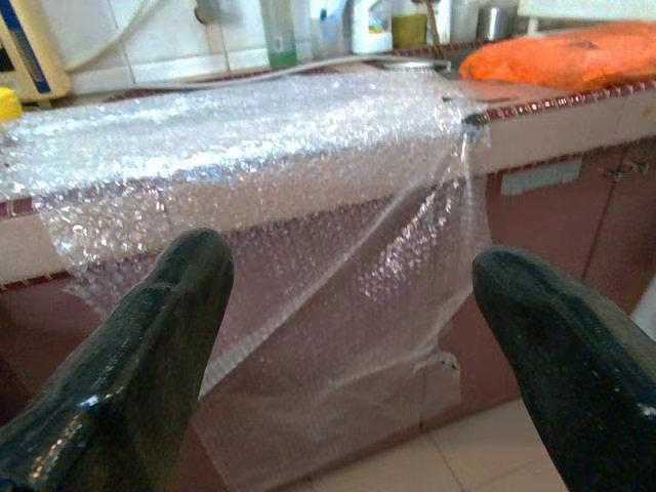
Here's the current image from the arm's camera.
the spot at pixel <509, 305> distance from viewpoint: 9 cm
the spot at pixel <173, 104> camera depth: 47 cm
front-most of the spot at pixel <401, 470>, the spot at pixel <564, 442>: the spot at pixel <564, 442>
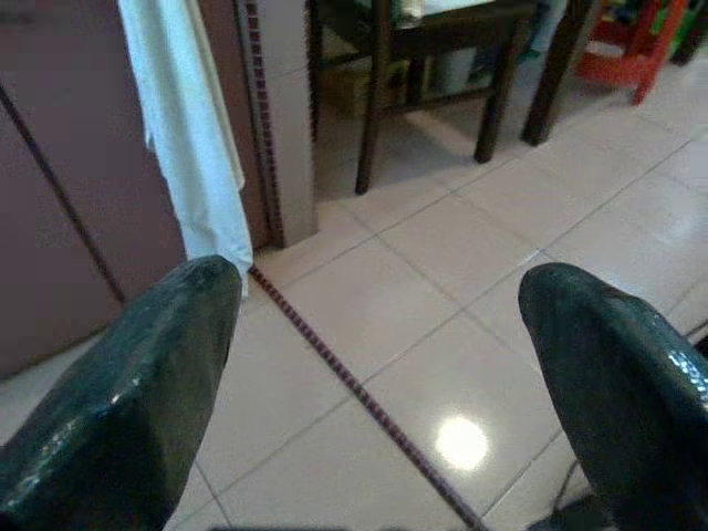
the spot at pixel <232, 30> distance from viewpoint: 71 cm
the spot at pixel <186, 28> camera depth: 55 cm
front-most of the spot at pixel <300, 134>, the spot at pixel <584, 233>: the spot at pixel <300, 134>
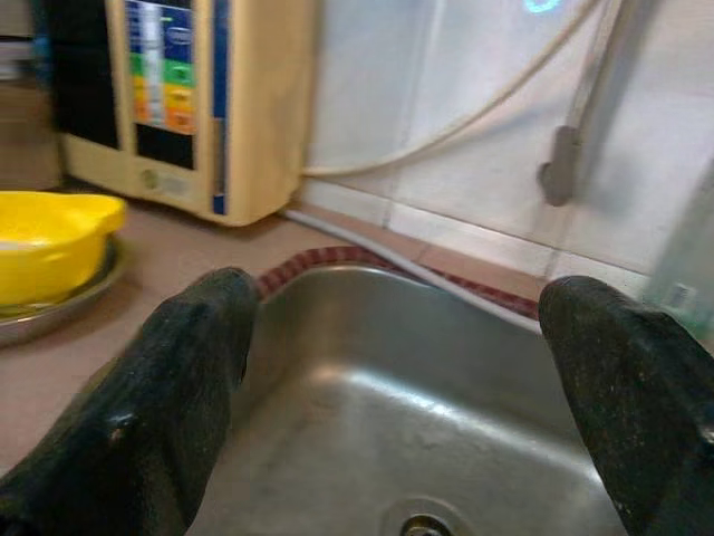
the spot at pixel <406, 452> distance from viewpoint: 44 cm
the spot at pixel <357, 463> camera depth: 43 cm
